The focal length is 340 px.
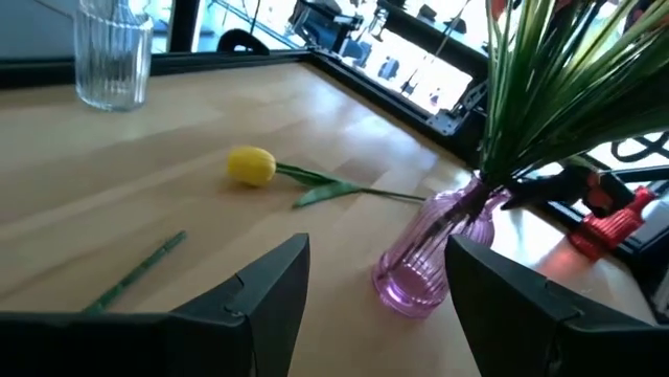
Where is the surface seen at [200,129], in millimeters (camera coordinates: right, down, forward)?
(-154, -71, 377)

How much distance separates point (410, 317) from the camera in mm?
291

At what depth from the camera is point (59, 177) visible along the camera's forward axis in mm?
253

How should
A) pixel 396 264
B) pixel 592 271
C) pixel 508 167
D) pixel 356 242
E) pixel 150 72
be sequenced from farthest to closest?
pixel 592 271 > pixel 150 72 > pixel 356 242 > pixel 396 264 > pixel 508 167

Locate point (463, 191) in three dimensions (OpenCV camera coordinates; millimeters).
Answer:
(92, -1, 248)

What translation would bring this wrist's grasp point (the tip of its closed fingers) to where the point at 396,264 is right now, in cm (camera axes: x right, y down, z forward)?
(3.8, 4.0, 17.1)

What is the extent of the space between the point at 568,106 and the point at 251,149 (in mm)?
256

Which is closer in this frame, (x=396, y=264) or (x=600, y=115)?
(x=600, y=115)

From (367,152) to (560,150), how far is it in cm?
33.0

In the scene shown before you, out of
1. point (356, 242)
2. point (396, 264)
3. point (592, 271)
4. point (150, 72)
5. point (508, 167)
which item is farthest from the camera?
point (592, 271)

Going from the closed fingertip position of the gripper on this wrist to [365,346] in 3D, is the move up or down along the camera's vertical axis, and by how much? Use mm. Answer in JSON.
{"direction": "down", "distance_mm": 95}

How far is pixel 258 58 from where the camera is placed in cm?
58.8

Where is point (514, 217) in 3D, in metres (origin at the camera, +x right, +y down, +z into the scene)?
(0.289, 0.040, 0.552)

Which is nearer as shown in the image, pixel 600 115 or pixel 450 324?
pixel 600 115

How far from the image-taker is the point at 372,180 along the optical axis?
1.480 ft

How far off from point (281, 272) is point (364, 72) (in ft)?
2.50

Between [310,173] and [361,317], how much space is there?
0.17 metres

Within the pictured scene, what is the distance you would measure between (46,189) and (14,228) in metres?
0.04

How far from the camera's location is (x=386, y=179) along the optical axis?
46.7 cm

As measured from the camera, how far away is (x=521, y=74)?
19.3cm

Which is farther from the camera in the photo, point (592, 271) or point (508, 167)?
point (592, 271)

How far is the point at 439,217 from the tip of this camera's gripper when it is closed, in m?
0.16

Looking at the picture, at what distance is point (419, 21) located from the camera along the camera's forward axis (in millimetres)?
946

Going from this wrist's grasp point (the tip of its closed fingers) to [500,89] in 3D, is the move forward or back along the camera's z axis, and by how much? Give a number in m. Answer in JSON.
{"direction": "forward", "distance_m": 0.096}

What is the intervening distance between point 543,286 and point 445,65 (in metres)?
1.01

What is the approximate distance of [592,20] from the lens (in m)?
0.17

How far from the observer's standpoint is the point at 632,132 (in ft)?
0.56
